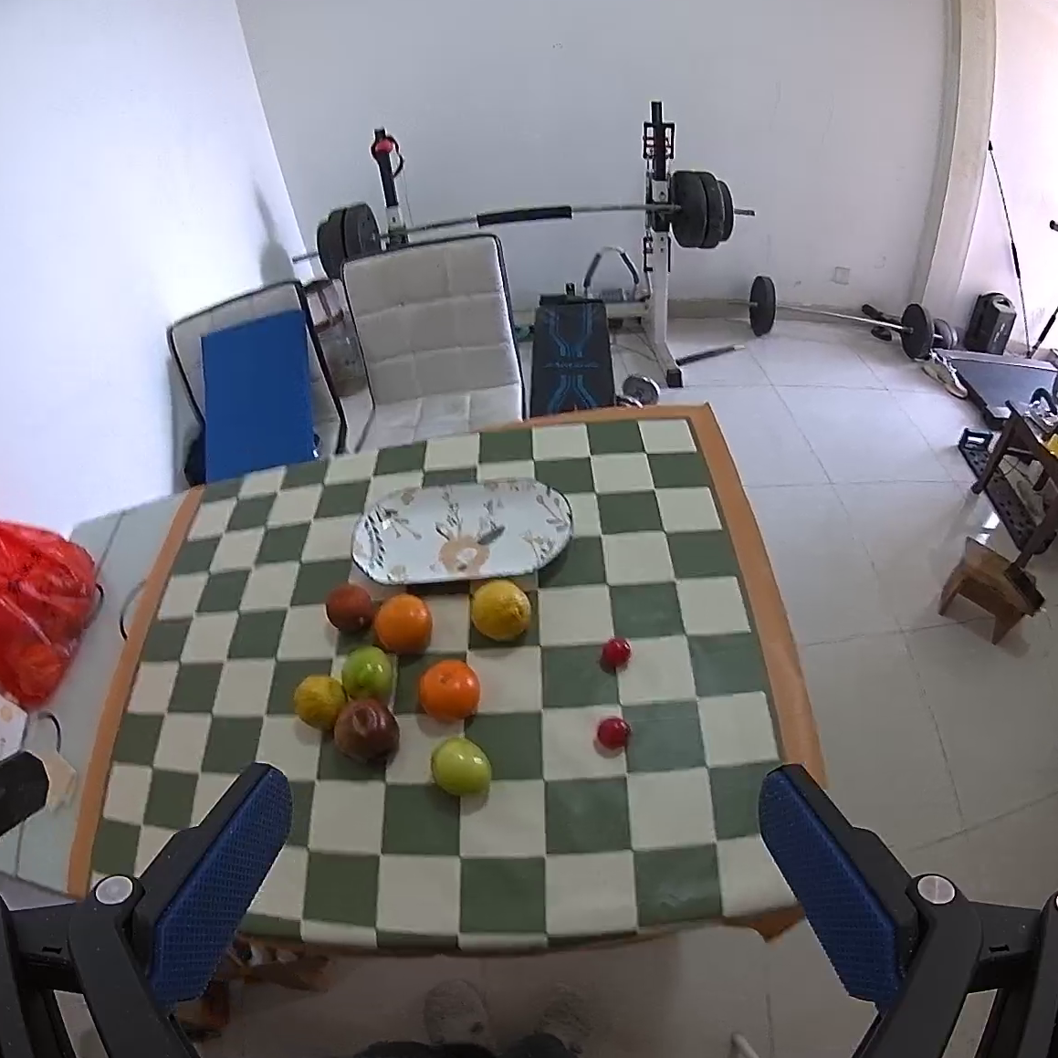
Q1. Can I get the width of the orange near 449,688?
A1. about 2.4 inches

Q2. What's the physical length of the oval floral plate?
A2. about 11.2 inches

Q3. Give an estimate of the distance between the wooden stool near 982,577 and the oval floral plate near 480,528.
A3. about 56.0 inches

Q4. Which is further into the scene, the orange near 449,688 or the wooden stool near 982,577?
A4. the wooden stool

